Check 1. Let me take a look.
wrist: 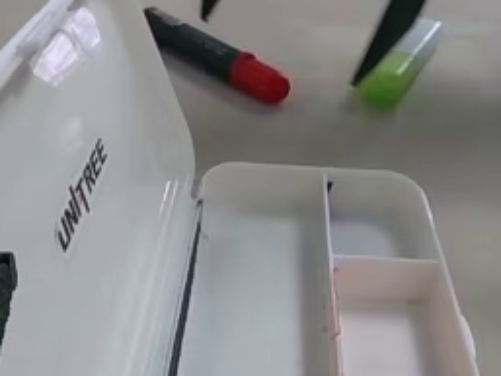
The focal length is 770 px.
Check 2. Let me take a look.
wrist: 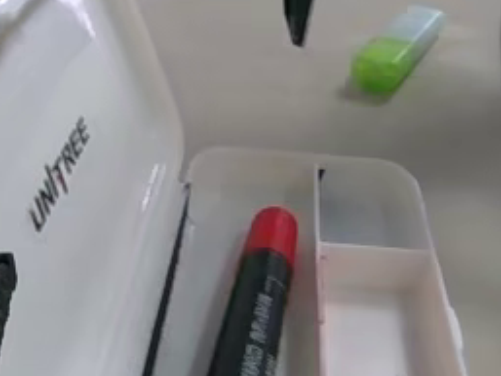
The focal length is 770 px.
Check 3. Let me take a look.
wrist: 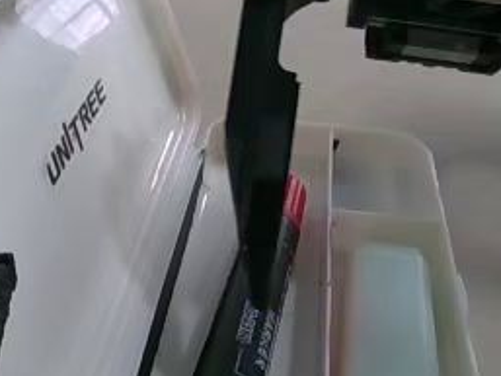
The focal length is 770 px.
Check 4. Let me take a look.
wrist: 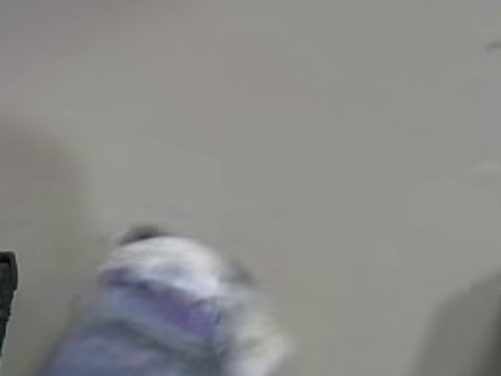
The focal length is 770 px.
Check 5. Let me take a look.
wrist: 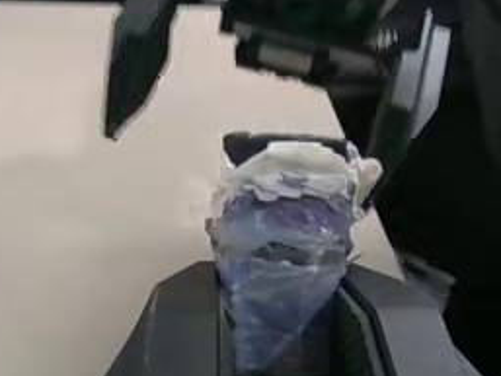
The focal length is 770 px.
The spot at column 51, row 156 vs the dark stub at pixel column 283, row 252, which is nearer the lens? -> the dark stub at pixel column 283, row 252
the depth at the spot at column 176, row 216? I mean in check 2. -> 27.9 centimetres
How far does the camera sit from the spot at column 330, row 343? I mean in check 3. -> 21.3 centimetres
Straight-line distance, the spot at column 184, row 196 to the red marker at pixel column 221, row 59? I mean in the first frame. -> 14.9 centimetres
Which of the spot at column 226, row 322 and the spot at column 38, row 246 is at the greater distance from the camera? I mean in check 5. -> the spot at column 38, row 246
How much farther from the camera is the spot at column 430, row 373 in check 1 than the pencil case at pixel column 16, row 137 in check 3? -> 6.4 centimetres
